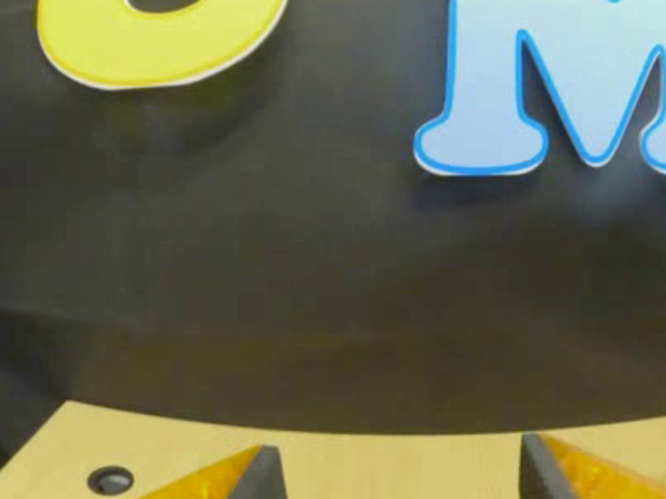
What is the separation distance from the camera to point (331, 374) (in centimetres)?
56.5

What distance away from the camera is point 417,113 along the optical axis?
466mm

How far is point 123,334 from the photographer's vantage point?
1.890 feet

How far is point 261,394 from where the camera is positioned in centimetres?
58.5

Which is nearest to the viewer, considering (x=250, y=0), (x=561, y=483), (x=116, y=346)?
(x=561, y=483)

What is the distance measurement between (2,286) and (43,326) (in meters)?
0.078

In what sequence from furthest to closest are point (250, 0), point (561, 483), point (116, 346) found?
point (116, 346) → point (250, 0) → point (561, 483)

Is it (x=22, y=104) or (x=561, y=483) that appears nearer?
(x=561, y=483)

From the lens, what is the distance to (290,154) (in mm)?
489

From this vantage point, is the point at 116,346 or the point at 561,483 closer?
the point at 561,483

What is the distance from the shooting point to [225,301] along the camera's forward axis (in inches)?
21.48

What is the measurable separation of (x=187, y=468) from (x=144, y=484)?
2.24 inches

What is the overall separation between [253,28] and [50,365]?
1.722 ft

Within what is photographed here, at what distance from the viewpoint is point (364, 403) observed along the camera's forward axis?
1.889ft

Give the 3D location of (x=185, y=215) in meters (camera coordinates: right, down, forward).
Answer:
(-0.149, -0.037, 0.518)

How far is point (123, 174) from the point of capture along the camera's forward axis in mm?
510

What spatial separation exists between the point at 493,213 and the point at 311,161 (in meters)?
0.183

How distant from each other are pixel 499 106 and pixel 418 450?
0.439 meters

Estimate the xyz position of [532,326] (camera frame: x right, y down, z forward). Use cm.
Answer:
(20.8, 9.5, 52.3)

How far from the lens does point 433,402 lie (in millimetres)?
566

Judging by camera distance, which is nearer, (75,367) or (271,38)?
(271,38)

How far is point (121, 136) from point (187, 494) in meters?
0.468

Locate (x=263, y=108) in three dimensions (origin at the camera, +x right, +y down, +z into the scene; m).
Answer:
(-0.068, -0.149, 0.478)
